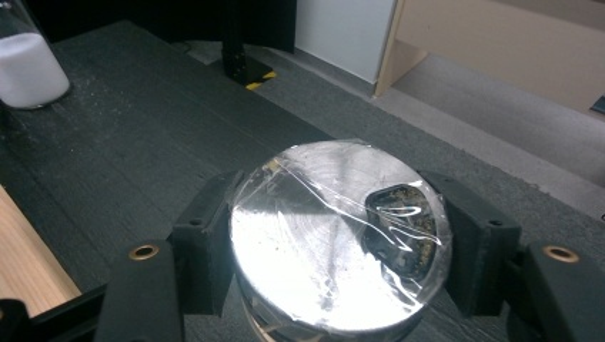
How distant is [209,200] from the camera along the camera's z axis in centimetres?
8.4

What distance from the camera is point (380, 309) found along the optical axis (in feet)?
0.22

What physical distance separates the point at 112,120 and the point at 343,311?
2.138ft

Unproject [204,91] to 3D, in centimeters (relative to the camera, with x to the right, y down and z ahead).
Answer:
(-20.8, -16.9, 66.3)

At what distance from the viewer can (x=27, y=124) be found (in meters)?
0.57

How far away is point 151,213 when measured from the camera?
0.46 m

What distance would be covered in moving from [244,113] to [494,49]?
49.21 inches

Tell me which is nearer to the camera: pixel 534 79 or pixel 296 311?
pixel 296 311

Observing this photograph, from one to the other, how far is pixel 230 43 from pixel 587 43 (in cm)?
158.5

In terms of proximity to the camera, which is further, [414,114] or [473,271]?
[414,114]

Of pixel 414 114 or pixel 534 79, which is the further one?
pixel 414 114

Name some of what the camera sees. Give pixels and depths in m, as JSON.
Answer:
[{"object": "jar", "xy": [23, 67], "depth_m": 0.543}]

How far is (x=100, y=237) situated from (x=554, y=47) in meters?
1.58

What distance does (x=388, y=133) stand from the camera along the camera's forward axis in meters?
1.61

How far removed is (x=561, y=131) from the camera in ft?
5.67

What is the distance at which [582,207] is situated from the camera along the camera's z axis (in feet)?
4.56

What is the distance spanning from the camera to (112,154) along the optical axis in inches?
20.93

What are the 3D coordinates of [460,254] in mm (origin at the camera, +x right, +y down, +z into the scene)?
(40, 21, 79)
